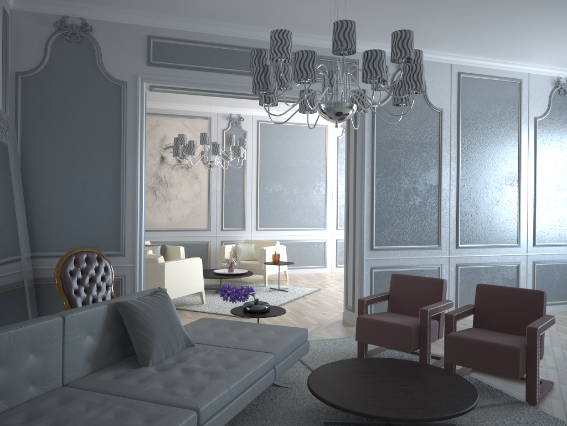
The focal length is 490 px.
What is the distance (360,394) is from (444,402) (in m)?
0.40

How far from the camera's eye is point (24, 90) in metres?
3.82

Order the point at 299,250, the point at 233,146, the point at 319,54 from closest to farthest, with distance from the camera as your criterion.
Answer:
the point at 319,54 → the point at 233,146 → the point at 299,250

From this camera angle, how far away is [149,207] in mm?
7641

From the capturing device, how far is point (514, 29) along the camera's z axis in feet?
14.2

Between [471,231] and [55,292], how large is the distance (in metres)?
4.03

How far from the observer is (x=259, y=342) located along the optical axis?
115 inches

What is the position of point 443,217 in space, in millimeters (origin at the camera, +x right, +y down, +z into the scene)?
(1656, 131, 5071)

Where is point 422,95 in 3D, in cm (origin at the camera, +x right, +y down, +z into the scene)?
(141, -110, 498)

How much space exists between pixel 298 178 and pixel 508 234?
387cm

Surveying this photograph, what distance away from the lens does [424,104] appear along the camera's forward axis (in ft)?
16.4

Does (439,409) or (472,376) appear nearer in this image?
(439,409)

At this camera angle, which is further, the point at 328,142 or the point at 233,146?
the point at 328,142

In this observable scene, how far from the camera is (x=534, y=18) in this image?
4074mm

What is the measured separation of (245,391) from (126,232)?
2160mm

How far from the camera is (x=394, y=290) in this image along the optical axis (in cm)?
397

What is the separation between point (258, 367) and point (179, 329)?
52 cm

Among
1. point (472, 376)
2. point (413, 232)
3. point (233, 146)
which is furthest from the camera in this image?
point (233, 146)

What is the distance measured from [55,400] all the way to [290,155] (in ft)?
21.9

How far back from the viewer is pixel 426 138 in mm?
5001

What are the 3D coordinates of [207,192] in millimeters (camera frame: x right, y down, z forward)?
(-1230, -197, 7934)

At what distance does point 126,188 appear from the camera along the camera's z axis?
4.07m

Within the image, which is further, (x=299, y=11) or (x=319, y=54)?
(x=319, y=54)
